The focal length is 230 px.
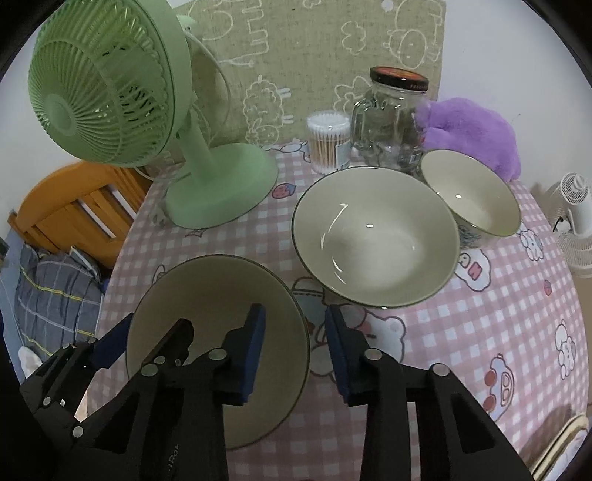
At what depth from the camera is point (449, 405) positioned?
0.047 m

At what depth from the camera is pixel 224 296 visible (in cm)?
15.4

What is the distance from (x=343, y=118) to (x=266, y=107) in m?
0.138

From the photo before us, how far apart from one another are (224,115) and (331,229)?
10.77 inches

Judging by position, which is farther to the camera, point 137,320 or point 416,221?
point 416,221

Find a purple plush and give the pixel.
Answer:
(473,130)

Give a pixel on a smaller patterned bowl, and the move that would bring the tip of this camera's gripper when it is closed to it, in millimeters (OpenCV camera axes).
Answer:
(469, 192), offset (204, -108, 72)

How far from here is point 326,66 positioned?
24.1 centimetres

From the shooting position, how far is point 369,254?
0.650 feet

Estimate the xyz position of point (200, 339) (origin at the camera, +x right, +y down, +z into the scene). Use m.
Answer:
(-0.074, 0.068, 0.160)

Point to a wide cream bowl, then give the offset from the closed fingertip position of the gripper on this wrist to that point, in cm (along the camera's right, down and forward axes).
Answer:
(377, 237), offset (7.6, -5.2, 7.1)

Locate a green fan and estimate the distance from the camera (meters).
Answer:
(222, 185), 0.273 meters

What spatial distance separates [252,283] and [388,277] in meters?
0.114

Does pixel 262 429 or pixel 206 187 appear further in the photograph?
pixel 206 187

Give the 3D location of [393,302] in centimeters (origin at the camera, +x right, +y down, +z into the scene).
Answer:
(5.9, 2.9, 12.5)

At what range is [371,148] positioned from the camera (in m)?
0.261

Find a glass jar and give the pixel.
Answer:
[392, 122]

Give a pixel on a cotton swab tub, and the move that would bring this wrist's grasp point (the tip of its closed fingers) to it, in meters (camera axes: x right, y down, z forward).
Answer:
(329,143), offset (0.041, -0.169, 0.119)

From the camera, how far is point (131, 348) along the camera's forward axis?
0.118 meters

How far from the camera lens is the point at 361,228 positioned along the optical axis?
0.200 metres

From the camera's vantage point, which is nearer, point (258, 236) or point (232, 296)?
point (232, 296)

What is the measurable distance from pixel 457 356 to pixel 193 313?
22.6 centimetres

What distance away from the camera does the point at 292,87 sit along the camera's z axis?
27.1cm
